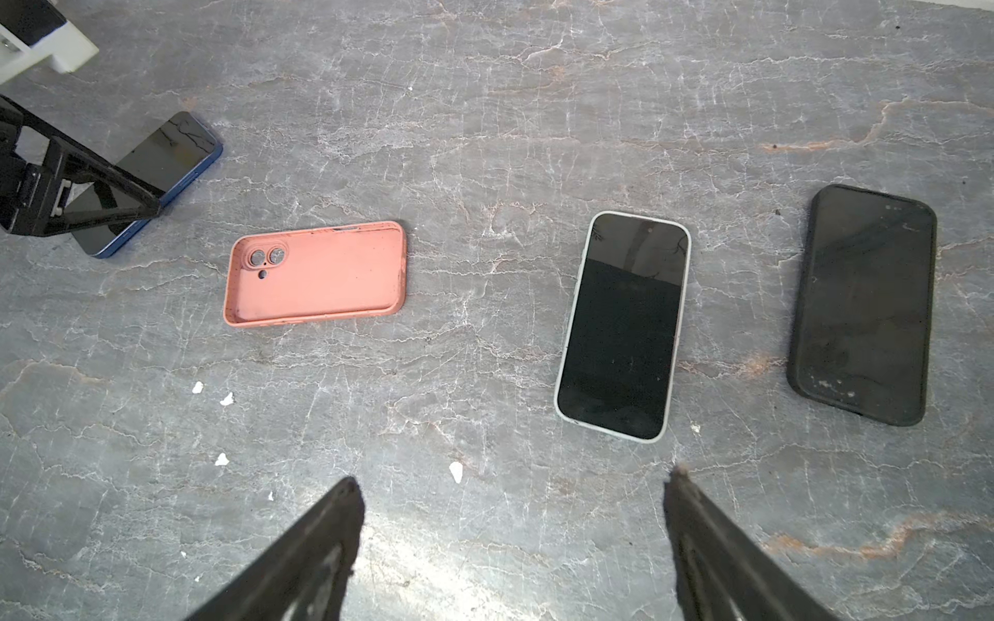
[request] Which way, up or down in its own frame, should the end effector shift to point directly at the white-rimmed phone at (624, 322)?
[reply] You'd move down.
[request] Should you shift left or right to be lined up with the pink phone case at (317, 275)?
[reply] For the pink phone case, it's left.
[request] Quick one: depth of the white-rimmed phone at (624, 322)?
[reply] It's roughly 24.9 cm from the lens.
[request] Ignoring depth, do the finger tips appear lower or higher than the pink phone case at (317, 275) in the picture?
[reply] The finger tips are lower in the picture.
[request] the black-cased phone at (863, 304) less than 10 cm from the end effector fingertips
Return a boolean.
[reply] false
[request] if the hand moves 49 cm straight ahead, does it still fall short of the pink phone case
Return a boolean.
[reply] false
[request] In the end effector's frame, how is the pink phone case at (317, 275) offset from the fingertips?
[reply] It's 15.9 cm to the left, 3.0 cm down and 21.3 cm forward in the gripper's frame.
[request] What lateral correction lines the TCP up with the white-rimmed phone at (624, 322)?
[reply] It's 8.4 cm to the right.
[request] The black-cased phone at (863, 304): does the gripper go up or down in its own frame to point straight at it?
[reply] Shift down.
